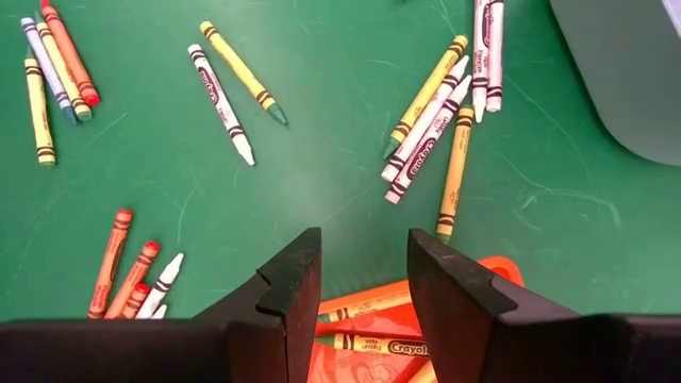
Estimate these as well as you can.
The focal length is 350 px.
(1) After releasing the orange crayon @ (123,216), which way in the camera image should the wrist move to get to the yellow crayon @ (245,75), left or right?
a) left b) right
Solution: b)
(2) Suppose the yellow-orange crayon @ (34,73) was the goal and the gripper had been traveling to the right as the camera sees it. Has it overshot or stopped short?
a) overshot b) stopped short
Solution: a)
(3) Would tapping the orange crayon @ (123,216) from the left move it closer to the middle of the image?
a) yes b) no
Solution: a)
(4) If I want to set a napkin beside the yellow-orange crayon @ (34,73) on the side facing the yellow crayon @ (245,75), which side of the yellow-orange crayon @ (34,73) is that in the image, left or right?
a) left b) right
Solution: b)
